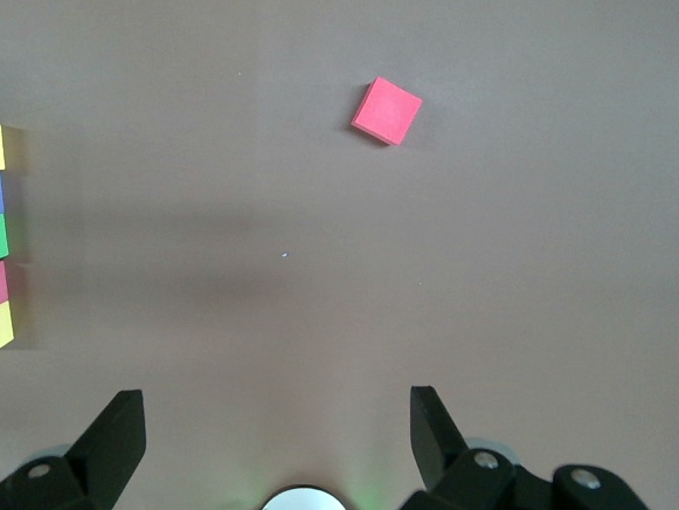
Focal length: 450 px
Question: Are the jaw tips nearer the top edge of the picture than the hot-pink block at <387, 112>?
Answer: No.

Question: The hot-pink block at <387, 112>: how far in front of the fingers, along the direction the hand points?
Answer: Approximately 0.398 meters.

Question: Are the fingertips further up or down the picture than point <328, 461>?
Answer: Up.

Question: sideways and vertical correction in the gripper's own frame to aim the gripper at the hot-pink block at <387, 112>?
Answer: Right: 0.110 meters, up: 0.156 meters.

